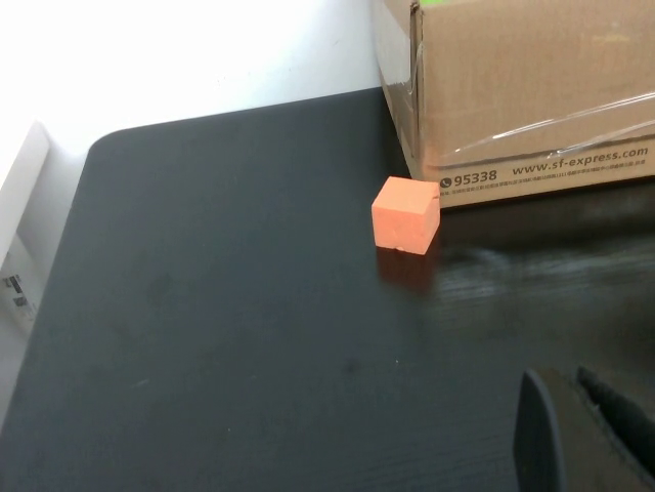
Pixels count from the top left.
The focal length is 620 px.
Q: The spot at (276, 301) is how far from the camera?
A: Approx. 407 millimeters.
Q: In this picture, how far from the camera is the spot at (639, 211)?
A: Approx. 427 millimeters.
Q: Give me the range from the camera to the spot at (348, 340).
A: Approx. 373 millimeters.
Q: What is the Euclidean distance between the spot at (276, 301) and the spot at (417, 53)?
A: Approx. 180 millimeters.
Q: depth from camera for the spot at (417, 53)
A: Approx. 382 millimeters.
Q: Could you check if the spot at (406, 138) is closer to the camera than 720 millimeters?
A: Yes.
Q: Checking: how far is the spot at (605, 412) from my camera right now?
A: Approx. 93 millimeters.
Q: How far is the spot at (249, 98) from where the picture was taken?
A: Approx. 624 millimeters.
